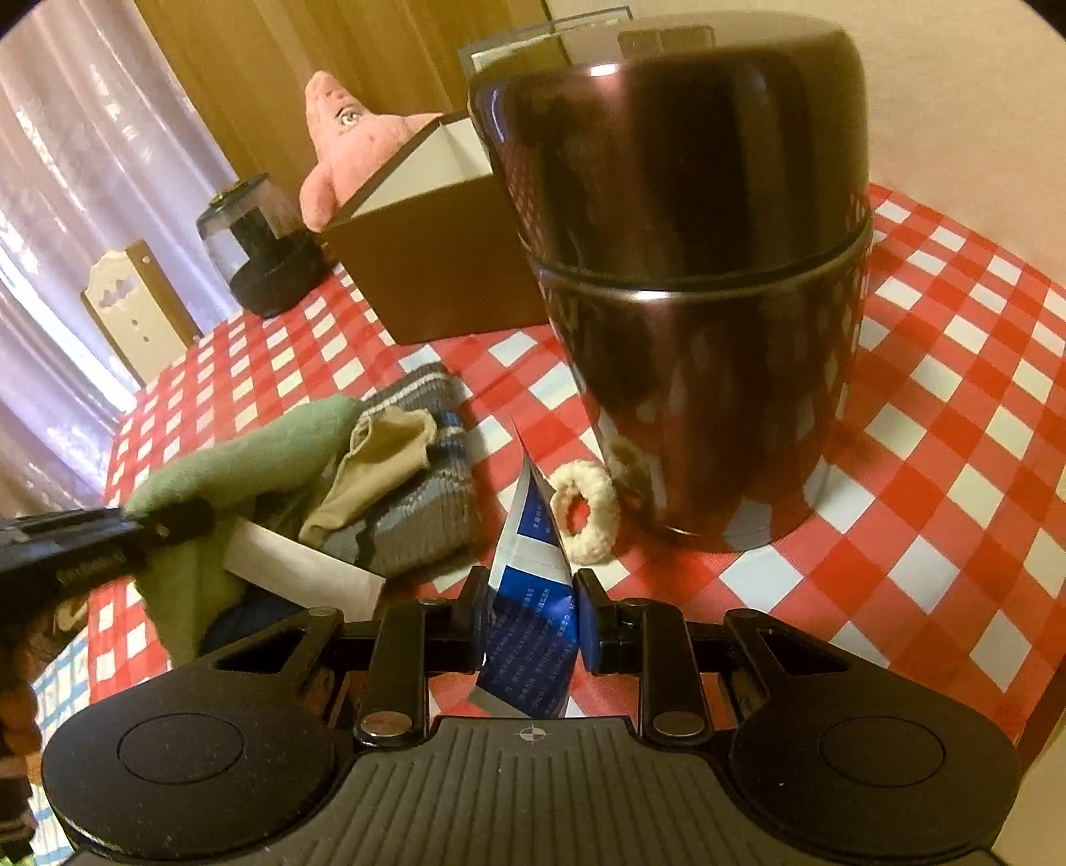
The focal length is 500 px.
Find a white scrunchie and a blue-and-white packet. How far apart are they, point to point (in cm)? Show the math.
White scrunchie: pixel (586, 479), depth ≈ 22.3 cm
Blue-and-white packet: pixel (531, 653), depth ≈ 11.4 cm
Gap across the image ≈ 4.6 cm
Depth gap = 22.3 - 11.4 = 10.9 cm
Straight-line distance = sqrt(gap across the image^2 + depth gap^2) = sqrt(4.6^2 + 10.9^2) = 11.8 cm
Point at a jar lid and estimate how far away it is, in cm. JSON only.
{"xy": [667, 148], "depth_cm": 8.1}
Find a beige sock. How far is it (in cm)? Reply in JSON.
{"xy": [386, 452], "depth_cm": 26.2}
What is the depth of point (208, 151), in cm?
98.3
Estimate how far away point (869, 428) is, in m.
0.212
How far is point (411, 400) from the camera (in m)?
0.310
